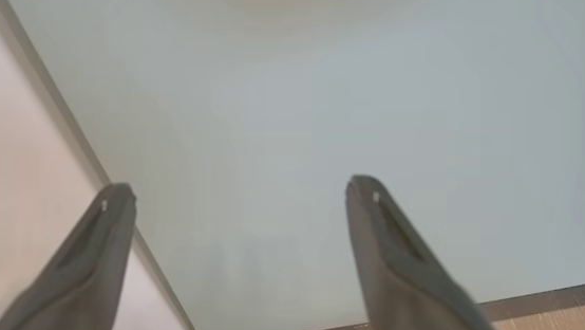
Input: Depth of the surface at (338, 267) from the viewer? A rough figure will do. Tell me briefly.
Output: It's roughly 0.40 m from the lens.
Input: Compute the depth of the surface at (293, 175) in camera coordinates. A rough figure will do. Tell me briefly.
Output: Somewhere near 0.32 m.
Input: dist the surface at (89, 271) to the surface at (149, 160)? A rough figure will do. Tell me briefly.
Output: Looks like 0.23 m.
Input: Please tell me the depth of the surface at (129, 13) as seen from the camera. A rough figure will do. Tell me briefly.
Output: 0.23 m or so.
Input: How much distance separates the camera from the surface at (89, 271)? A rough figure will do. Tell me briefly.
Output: The surface at (89, 271) sits about 0.08 m away.
